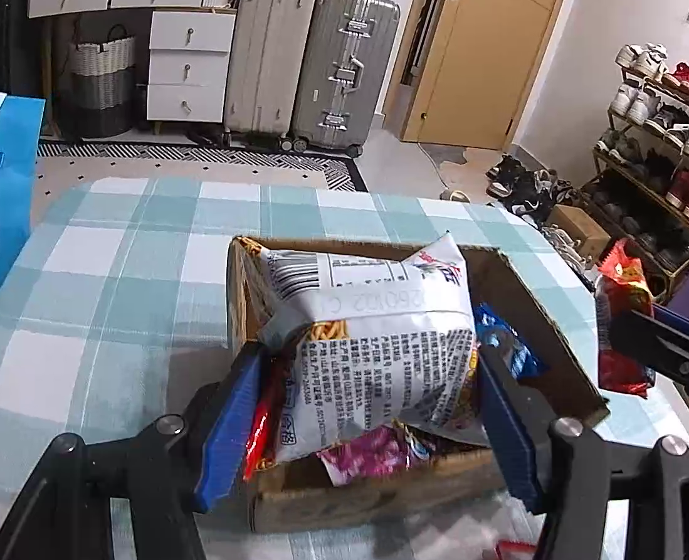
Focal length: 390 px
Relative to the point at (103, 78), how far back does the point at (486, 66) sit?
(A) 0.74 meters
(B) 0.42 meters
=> (A)
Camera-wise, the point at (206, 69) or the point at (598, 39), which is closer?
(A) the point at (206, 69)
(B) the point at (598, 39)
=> (A)
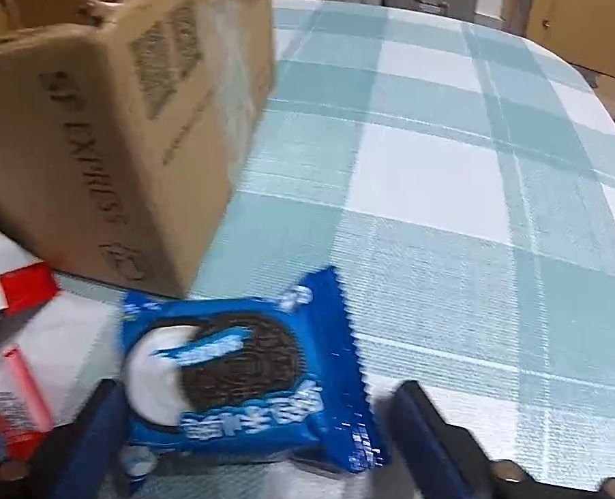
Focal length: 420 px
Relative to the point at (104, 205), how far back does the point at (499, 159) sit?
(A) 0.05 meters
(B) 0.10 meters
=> (B)
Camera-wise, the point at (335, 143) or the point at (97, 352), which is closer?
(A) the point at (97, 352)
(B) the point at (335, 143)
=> (A)
